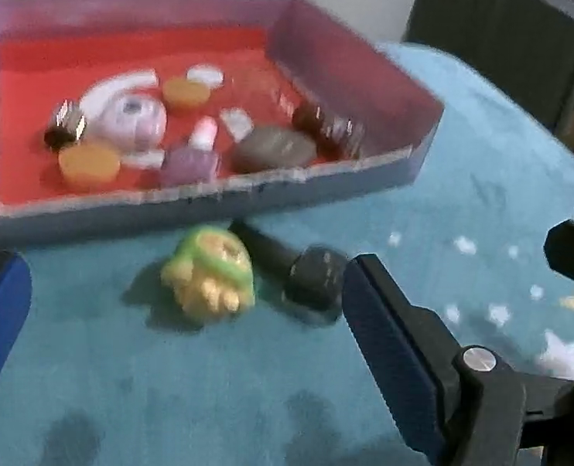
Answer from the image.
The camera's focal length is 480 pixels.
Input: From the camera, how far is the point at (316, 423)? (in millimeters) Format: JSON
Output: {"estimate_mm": 202}
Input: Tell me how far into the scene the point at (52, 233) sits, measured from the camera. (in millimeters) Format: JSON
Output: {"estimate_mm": 221}
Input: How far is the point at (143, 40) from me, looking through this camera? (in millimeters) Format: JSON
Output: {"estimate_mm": 377}
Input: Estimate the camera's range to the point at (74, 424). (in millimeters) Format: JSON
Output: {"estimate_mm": 173}
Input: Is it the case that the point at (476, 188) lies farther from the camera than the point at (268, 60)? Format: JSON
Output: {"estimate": false}
